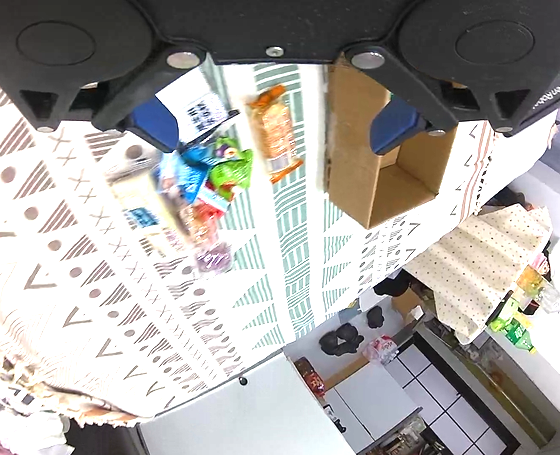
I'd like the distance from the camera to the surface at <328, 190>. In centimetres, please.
44.9 cm.
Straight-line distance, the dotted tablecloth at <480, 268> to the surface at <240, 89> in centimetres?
95.2 cm.
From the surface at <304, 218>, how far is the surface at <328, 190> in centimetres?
5.3 cm.
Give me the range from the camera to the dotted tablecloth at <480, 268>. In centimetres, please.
87.4 cm.
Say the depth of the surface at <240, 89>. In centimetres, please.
28.8 cm.
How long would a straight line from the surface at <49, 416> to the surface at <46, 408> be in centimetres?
14.3 cm.
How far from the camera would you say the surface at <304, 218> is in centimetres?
46.0 cm.
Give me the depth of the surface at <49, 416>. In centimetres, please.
38.5 cm.
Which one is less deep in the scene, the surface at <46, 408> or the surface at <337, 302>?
The surface at <46, 408>.
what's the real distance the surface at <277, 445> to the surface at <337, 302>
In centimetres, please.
102.0 cm.
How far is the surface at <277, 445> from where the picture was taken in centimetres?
122.3 cm.
